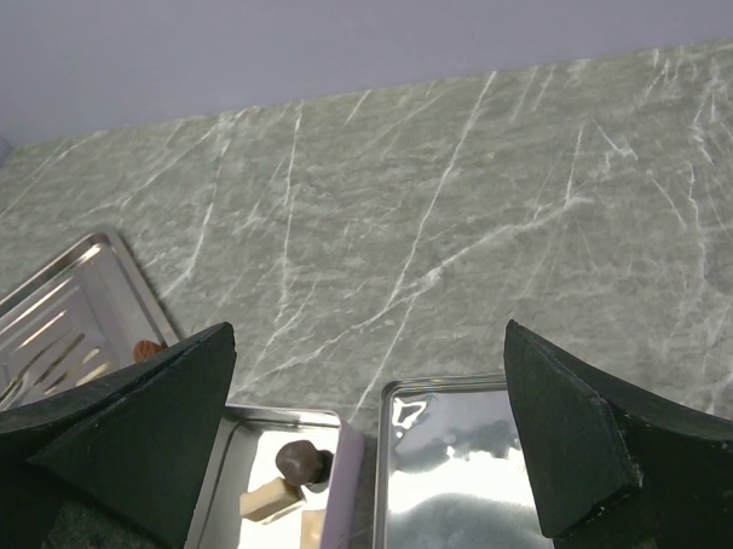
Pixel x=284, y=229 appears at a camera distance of 49.7 centimetres.
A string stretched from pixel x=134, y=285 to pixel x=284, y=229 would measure 17.0 centimetres.
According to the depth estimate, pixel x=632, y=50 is 47.9 centimetres from the camera.
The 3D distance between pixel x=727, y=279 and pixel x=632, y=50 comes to 28.1 centimetres.
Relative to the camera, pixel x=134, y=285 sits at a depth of 50.6 centimetres.
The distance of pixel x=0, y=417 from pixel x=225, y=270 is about 42.2 centimetres.
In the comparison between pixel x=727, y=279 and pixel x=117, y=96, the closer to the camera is pixel x=727, y=279.
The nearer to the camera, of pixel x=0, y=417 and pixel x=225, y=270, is pixel x=0, y=417.
